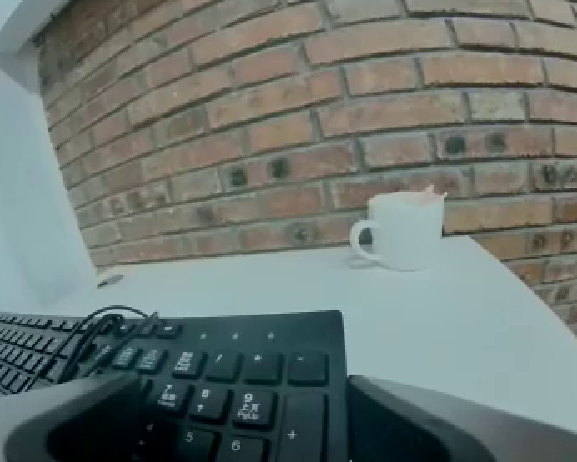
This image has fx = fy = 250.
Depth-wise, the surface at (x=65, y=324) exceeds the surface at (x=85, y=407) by 6.4 cm.
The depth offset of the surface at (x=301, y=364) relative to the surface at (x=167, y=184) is -38.0 cm.
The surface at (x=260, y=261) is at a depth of 44.1 cm.
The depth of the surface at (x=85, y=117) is 45.7 cm.
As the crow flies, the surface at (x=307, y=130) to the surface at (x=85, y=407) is 42.7 cm.
